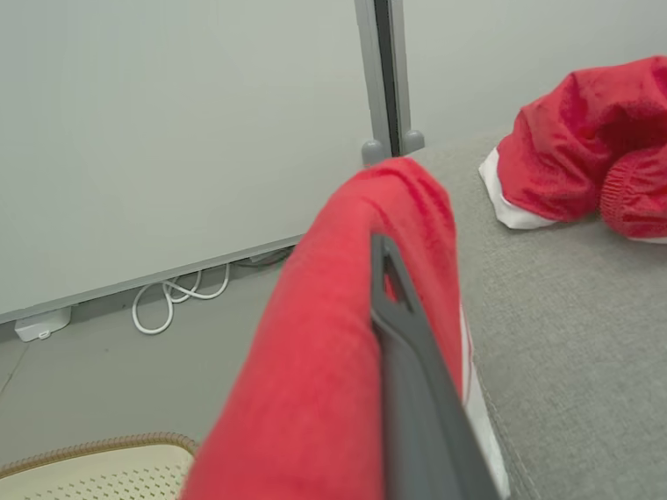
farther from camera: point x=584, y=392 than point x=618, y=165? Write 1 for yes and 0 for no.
0
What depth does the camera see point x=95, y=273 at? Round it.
83 centimetres
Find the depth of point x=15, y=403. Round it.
77 centimetres
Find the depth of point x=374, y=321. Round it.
8 centimetres
